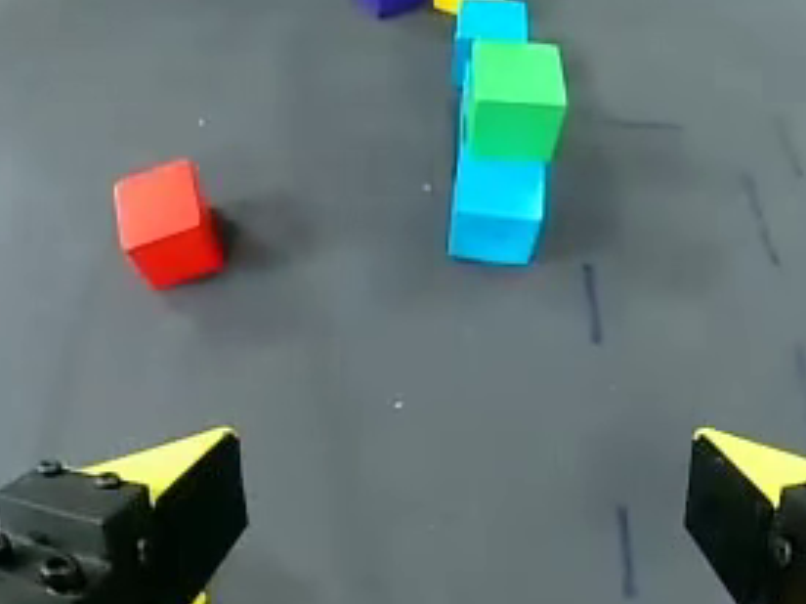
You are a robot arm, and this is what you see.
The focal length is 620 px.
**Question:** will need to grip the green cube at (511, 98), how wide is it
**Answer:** ~31mm

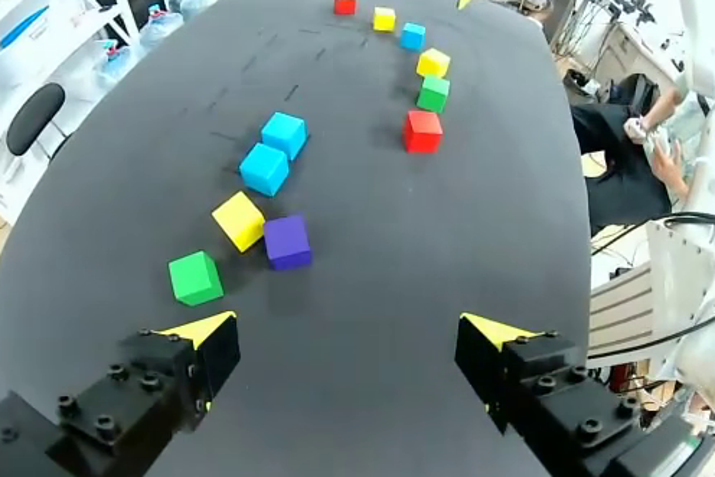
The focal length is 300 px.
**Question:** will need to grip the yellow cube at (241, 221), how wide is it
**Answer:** ~30mm

